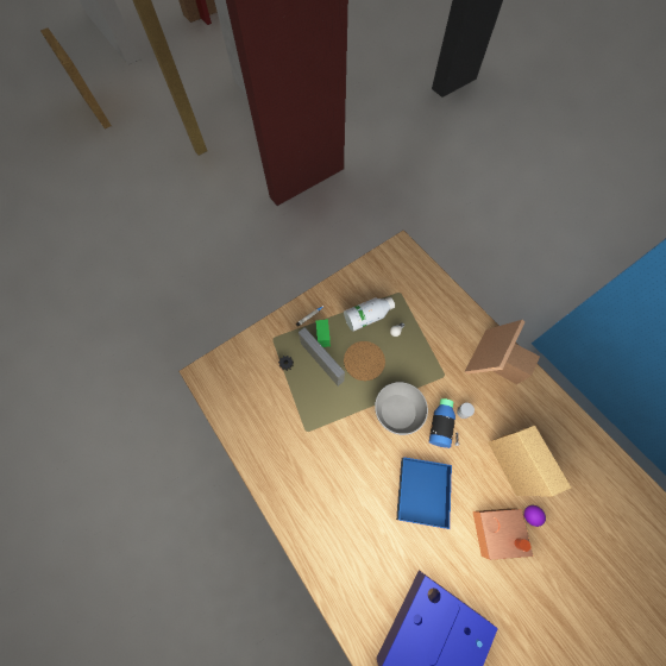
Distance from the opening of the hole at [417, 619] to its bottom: 1.2 centimetres
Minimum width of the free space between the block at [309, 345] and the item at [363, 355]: 2.1 centimetres
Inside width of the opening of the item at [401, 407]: 11.2 centimetres
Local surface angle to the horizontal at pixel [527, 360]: 0 degrees
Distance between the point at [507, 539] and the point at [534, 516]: 7.6 centimetres
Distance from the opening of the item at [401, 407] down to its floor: 4.1 centimetres
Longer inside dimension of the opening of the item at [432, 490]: 11.8 centimetres
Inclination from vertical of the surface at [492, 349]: 22 degrees
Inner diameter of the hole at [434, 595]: 2.4 centimetres
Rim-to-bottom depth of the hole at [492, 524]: 0.7 centimetres
